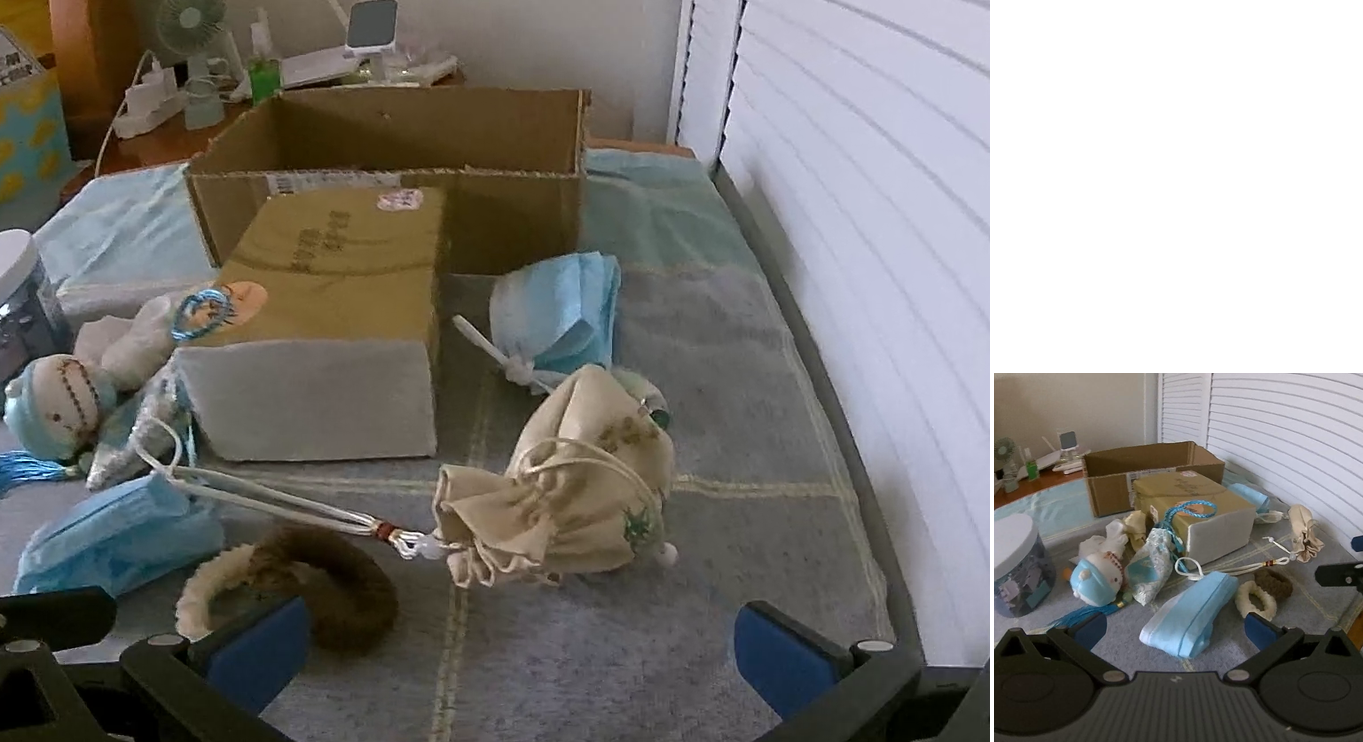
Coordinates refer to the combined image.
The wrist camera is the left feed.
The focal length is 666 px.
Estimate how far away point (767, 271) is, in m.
0.381
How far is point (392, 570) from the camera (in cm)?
22.3
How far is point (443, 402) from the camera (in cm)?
28.0
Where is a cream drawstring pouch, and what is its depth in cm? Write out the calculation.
Position in the image: (574, 481)
Endpoints: (538, 406), (568, 576)
Size in the image = √((568 - 538)² + (576 - 406)²) = 173 px
Real size ≈ 5.1 cm
Distance from the camera = focal length · real size / size in the image = 666 · 5.1 / 173 = 19.6 cm
